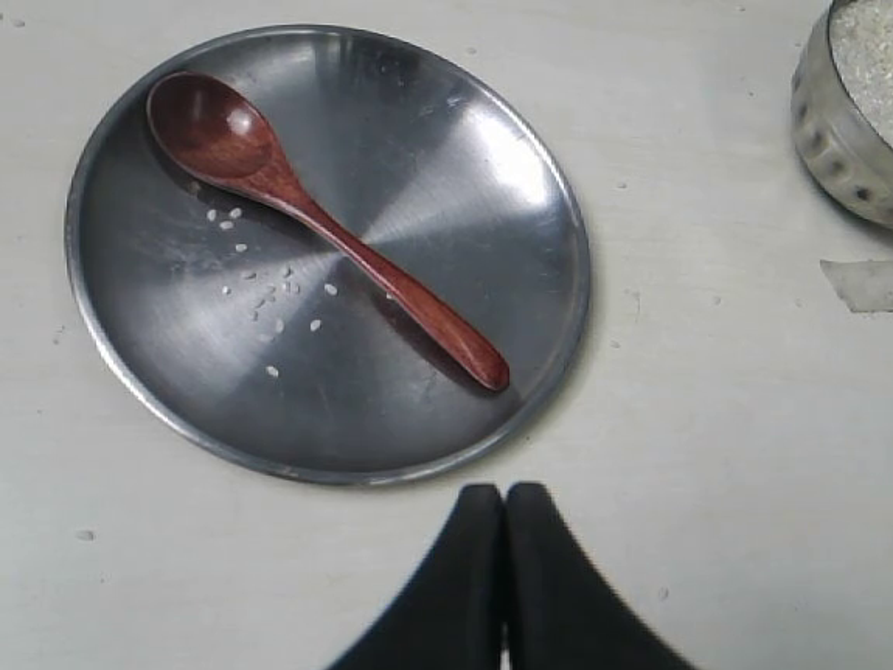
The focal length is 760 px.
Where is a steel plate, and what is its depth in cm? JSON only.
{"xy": [401, 143], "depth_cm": 33.3}
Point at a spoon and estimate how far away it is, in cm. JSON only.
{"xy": [219, 139], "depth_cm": 30.2}
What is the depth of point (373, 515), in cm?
27.3
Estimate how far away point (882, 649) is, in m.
0.31
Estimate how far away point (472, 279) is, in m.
0.32
